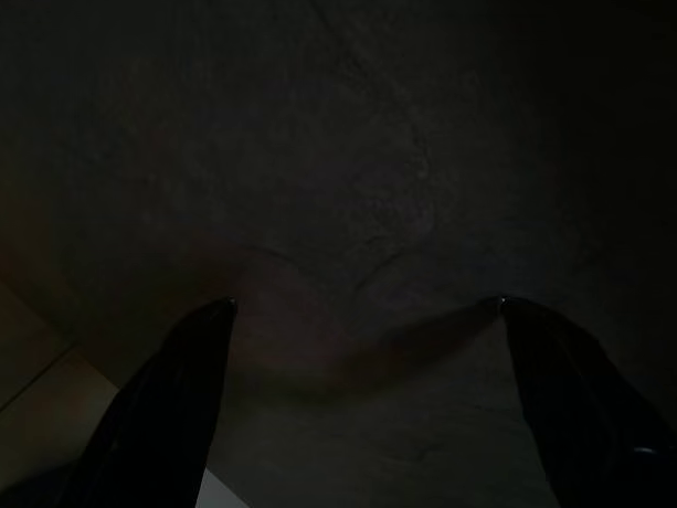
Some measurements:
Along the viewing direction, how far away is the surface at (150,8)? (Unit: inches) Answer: Approx. 4.2 in.
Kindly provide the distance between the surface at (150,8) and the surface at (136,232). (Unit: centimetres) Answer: Approx. 10.6 cm.
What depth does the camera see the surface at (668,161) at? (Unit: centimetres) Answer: Approx. 7.7 cm.
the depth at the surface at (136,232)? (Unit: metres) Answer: Approx. 0.190 m.
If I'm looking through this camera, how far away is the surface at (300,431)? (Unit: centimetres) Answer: Approx. 24.4 cm.
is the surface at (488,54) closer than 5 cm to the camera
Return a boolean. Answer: False
